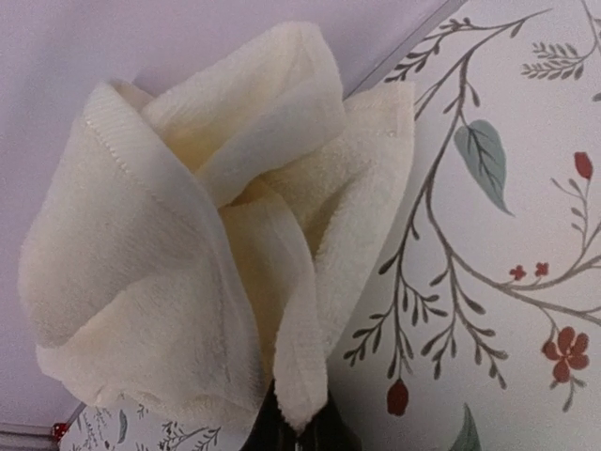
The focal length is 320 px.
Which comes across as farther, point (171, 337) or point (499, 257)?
point (171, 337)

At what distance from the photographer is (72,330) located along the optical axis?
92 mm

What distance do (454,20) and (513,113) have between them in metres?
0.056

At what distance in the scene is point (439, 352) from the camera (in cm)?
7.8

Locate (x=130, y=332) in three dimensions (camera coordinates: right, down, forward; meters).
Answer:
(-0.068, 0.045, 0.113)

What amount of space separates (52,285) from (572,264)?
0.151 metres

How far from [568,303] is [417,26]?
0.123 m

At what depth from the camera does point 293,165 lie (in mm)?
101

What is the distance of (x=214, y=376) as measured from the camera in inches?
4.07

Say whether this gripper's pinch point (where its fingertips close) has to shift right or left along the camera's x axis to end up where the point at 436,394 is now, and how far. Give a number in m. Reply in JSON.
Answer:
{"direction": "right", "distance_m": 0.038}

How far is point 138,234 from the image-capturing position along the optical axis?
0.279 ft

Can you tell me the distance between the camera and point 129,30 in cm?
8.7

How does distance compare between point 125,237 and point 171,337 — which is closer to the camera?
point 125,237

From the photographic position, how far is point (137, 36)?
90mm

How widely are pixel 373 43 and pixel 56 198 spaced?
13.9cm

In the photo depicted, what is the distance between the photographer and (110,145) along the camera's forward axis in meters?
0.078

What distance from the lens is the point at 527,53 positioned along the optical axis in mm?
84

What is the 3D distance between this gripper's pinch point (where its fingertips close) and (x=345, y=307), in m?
0.029

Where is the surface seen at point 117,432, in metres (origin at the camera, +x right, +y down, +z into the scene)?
(-0.122, 0.144, 0.162)

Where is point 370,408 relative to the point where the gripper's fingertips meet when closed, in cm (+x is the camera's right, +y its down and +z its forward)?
(2.1, 0.4, -1.0)

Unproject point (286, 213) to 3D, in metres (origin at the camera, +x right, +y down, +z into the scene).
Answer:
(-0.003, -0.002, 0.095)

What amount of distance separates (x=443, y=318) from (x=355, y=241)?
1.44 inches

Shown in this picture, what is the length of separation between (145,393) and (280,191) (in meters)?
0.125

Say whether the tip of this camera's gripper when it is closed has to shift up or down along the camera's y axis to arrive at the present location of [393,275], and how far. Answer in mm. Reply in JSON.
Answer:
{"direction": "up", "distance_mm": 35}
